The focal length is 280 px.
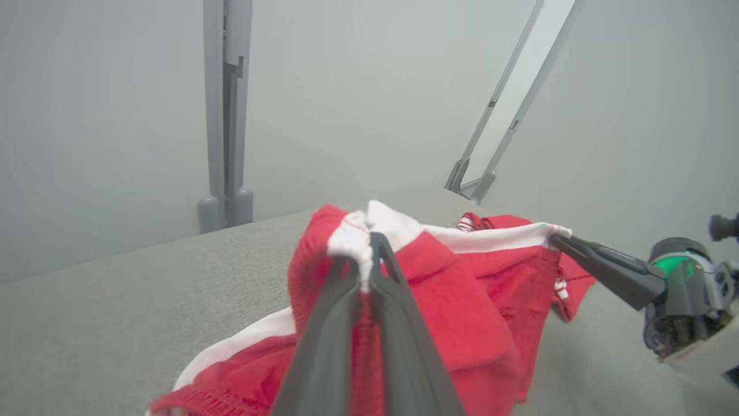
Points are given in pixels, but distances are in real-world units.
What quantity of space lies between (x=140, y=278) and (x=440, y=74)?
0.83 meters

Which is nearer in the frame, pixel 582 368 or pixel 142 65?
pixel 582 368

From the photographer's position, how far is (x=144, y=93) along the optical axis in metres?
0.40

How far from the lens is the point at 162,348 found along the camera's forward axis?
19.9cm

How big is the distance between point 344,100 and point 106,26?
1.379ft

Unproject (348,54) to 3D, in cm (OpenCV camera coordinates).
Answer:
(-4.2, -34.9, 58.6)

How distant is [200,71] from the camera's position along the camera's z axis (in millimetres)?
435

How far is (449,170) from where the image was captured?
1207 millimetres

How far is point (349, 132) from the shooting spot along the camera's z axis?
0.72 m

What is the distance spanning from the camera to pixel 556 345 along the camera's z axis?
306 mm

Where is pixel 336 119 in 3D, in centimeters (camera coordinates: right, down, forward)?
(-7.5, -24.1, 67.0)

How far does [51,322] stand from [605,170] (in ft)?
3.88

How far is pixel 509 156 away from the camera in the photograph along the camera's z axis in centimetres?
107.7

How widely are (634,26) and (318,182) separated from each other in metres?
0.95

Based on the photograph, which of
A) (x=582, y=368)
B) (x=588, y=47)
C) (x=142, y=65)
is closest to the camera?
(x=582, y=368)

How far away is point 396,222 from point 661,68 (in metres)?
1.03

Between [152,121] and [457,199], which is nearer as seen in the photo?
[152,121]

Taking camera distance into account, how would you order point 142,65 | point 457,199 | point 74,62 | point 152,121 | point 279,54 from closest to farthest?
1. point 74,62
2. point 142,65
3. point 152,121
4. point 279,54
5. point 457,199

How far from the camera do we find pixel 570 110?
88.8 cm

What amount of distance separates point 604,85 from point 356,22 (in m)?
0.76

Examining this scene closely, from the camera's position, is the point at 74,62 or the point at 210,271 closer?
the point at 210,271

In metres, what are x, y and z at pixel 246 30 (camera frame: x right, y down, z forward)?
(-0.196, -0.308, 0.447)

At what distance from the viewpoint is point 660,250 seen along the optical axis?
24.9cm
